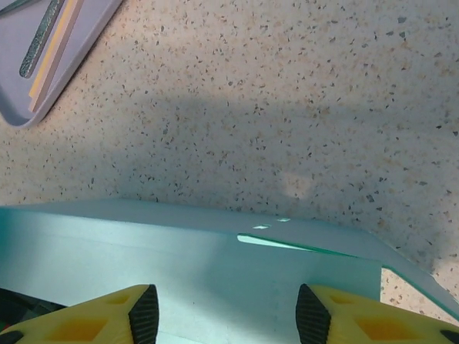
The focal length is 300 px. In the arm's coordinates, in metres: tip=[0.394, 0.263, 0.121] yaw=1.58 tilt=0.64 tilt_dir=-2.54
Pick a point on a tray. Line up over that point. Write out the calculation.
Tray: pixel (3, 38)
Going straight down, the gripper lands at: (246, 286)
Offset right in the picture: about -0.299 m
Offset up in the picture: about 0.209 m
Picture right, in the arm's axes = (cos(yaw), sin(yaw)) = (cos(1.58), sin(1.58)) = (-0.009, 1.000)
Picture up, in the arm's axes = (-sin(yaw), cos(yaw)) = (-1.000, -0.009)
Move = offset right * picture right + offset up * picture up = -0.299 * (-0.009, 1.000) + 0.209 * (-1.000, -0.009) = (-0.206, -0.301) m
Target = tip + move = (0.394, 0.263) + (-0.206, -0.301) = (0.188, -0.038) m
Length of the move = sqrt((-0.206)^2 + (-0.301)^2) = 0.365 m
Lined up before moving (within 0.02 m)? 0.365 >= 0.02, so no
